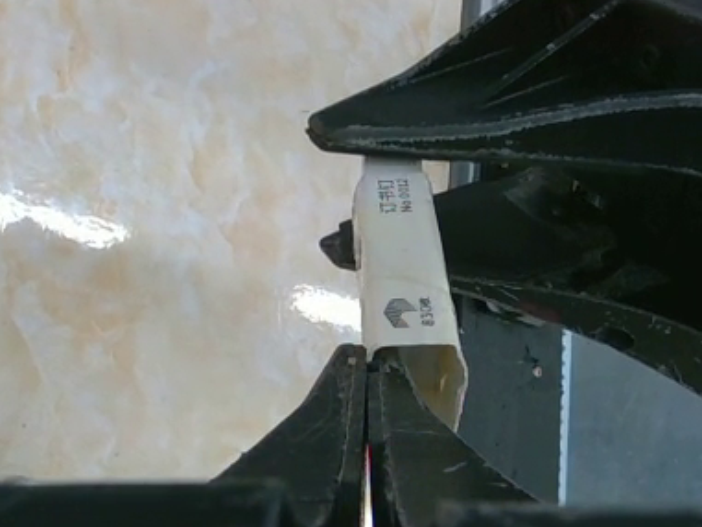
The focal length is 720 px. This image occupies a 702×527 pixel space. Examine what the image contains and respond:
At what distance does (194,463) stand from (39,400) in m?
0.073

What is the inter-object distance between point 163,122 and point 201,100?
25 millimetres

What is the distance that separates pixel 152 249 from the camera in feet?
1.020

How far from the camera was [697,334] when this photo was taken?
0.554ft

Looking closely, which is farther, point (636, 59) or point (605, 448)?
point (605, 448)

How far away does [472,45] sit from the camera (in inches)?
7.12

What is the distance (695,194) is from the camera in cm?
17.8

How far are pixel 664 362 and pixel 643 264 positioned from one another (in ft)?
0.084

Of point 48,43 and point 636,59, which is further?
point 48,43

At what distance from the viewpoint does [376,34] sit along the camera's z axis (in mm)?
430

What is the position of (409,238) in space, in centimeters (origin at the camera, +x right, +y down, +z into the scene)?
(1.2, -0.5, 14.8)

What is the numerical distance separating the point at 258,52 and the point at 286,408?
178mm

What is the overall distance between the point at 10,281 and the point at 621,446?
1.575 ft

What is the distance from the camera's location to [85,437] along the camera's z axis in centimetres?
28.1

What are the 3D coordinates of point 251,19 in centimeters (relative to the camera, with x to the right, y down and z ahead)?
(-5.0, -12.3, 36.5)

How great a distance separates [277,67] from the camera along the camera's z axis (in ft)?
1.222

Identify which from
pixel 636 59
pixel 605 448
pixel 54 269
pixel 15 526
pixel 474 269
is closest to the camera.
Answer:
pixel 15 526

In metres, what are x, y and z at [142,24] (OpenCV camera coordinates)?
(-0.092, -0.106, 0.320)

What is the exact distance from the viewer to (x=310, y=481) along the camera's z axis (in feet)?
0.260

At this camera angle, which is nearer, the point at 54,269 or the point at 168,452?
the point at 54,269

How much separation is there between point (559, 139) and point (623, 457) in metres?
0.486

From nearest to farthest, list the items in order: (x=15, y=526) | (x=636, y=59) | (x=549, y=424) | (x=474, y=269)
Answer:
(x=15, y=526)
(x=636, y=59)
(x=474, y=269)
(x=549, y=424)

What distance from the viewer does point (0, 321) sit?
0.868ft
